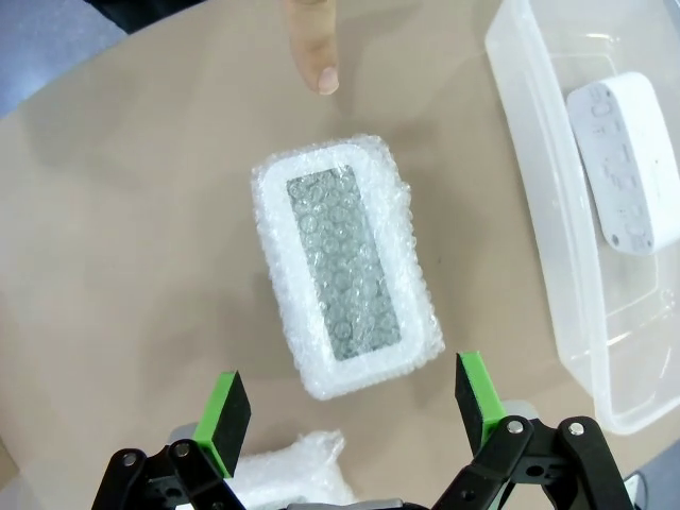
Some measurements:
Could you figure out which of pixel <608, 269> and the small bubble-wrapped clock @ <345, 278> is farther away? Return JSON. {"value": "pixel <608, 269>"}
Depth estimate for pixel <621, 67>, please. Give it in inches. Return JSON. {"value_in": 10.4}
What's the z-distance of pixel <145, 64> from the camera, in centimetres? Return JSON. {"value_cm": 25.2}
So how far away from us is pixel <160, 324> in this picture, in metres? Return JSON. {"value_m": 0.278}
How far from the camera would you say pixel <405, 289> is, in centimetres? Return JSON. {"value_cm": 21.6}
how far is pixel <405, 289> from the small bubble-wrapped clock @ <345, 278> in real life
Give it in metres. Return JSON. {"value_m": 0.034}
